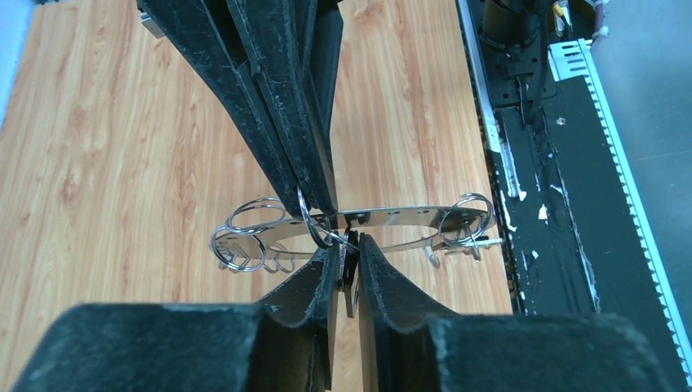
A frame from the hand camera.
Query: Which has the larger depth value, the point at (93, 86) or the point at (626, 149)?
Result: point at (93, 86)
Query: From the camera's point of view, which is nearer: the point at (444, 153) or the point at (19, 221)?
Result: point at (444, 153)
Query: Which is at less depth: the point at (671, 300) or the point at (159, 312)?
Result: point at (159, 312)
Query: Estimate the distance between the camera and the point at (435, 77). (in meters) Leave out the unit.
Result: 0.431
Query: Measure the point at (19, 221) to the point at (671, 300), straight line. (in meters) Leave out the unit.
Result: 0.776
